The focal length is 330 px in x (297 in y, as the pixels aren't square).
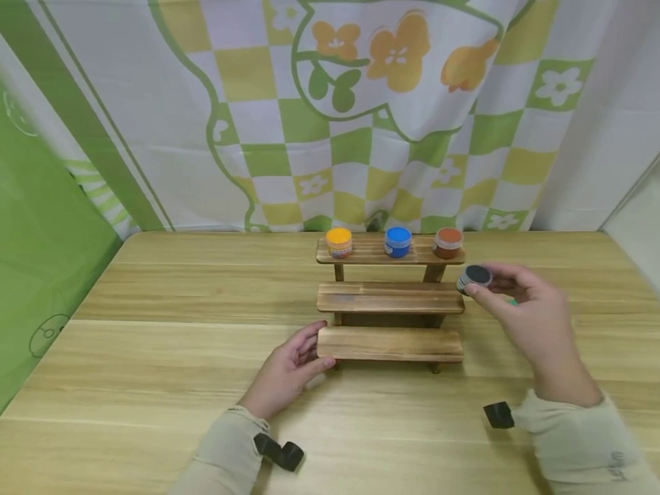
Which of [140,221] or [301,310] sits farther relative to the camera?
[140,221]

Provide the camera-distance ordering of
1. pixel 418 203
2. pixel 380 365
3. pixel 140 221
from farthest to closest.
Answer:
pixel 140 221 → pixel 418 203 → pixel 380 365

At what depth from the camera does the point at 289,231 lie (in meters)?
0.72

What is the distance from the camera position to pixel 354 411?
0.45 m

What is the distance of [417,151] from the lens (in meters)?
0.52

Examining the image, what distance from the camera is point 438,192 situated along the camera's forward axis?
0.60 meters

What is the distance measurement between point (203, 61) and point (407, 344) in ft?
1.66

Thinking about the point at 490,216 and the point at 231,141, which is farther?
the point at 490,216

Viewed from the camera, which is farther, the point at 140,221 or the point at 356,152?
the point at 140,221

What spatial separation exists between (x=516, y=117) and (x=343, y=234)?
331mm

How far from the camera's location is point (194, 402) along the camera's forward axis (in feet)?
1.56

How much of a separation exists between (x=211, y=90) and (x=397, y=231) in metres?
0.34

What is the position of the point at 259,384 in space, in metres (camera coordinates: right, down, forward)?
(-0.089, 0.192, 0.419)

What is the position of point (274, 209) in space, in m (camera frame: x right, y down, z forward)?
(-0.108, -0.081, 0.644)

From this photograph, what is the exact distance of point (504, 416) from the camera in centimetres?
35.9

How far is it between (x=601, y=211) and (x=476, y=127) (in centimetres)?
33.6

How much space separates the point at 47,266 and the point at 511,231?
86.5 cm

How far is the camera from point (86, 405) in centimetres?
48.2

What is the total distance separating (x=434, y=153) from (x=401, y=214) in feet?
0.53

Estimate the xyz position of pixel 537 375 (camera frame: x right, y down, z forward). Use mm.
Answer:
(213, 146, 338)

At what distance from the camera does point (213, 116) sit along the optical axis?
498 millimetres

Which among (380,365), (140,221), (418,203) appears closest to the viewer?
(380,365)

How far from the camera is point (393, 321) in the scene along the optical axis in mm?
477
